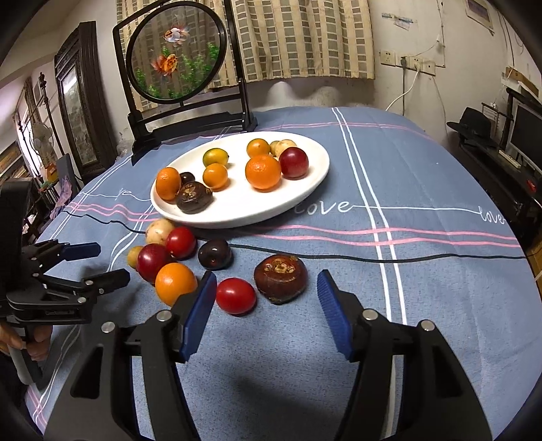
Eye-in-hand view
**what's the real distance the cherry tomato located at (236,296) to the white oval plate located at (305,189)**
12.2 cm.

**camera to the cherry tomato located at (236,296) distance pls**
14.2 cm.

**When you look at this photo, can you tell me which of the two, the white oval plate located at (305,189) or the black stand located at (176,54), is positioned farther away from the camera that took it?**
The black stand.

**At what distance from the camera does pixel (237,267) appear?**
18.6 cm.

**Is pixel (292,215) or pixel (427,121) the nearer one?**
Pixel (292,215).

